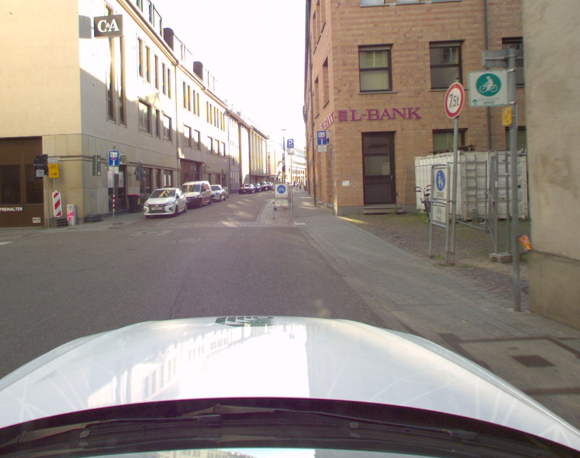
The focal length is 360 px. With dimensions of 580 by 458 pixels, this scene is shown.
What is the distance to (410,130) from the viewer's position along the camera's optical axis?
15.7 metres

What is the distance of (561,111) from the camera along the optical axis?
3.84m

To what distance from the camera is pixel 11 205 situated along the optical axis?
14.8 m

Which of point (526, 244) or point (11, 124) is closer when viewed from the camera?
point (526, 244)

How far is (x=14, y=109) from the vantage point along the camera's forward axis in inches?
546

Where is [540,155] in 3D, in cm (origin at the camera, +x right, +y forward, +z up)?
(262, 413, 81)

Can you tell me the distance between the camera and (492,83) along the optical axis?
4.32 metres

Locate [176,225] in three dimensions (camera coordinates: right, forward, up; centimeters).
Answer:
(-434, 1315, 12)

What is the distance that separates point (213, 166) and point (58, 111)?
27.5m

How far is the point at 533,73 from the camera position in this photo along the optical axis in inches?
160

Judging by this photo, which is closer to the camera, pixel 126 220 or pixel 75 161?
pixel 75 161

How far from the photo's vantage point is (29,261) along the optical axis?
23.8ft

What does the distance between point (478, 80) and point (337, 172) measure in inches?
450

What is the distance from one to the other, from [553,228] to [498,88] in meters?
1.64

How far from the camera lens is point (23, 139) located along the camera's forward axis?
13685 mm

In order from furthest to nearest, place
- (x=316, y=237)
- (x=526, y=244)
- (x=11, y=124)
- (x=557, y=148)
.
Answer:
(x=11, y=124) → (x=316, y=237) → (x=526, y=244) → (x=557, y=148)

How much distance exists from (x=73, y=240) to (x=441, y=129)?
49.4ft

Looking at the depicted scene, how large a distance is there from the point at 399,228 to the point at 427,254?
3.74 m

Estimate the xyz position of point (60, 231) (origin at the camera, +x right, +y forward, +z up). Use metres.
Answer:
(-8.50, 12.21, -0.14)

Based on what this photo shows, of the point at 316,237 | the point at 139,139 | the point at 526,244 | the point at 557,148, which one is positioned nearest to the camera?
the point at 557,148

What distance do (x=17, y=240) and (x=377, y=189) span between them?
13.8m

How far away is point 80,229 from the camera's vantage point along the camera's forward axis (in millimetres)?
12978

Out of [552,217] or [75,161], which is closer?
[552,217]
